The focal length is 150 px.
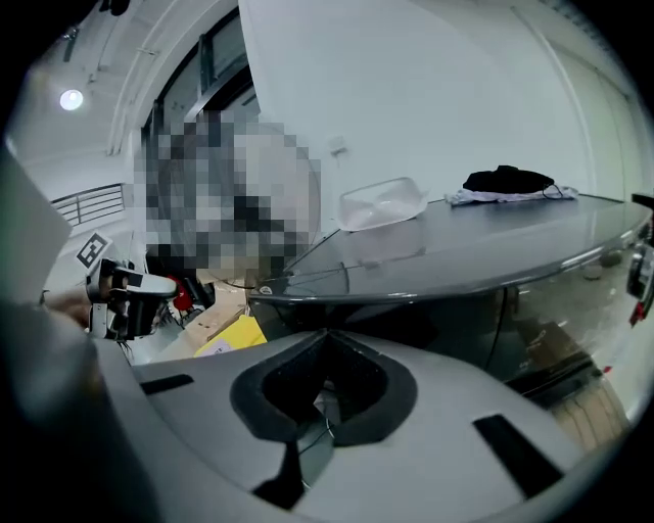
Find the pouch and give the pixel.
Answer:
[508,182]

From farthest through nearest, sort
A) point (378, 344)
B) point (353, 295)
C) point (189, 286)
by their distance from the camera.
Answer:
1. point (189, 286)
2. point (353, 295)
3. point (378, 344)

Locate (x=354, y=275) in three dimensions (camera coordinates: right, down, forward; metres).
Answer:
(0.021, 0.015, 0.125)

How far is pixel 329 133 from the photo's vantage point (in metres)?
0.70

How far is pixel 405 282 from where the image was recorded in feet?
0.33

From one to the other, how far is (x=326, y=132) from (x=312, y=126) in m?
0.10

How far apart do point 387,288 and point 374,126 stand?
34.79 inches

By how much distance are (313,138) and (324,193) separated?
0.33 meters

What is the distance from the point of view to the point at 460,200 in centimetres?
25.7

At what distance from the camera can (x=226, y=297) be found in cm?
109.9

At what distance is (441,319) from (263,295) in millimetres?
143

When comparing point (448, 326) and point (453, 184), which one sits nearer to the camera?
point (448, 326)

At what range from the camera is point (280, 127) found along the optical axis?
751mm

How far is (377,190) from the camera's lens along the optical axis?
0.28 metres

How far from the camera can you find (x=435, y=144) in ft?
1.86

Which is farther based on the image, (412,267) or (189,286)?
(189,286)

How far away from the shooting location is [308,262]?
0.19 meters

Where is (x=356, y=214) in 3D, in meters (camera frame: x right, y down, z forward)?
(0.056, -0.088, 0.307)
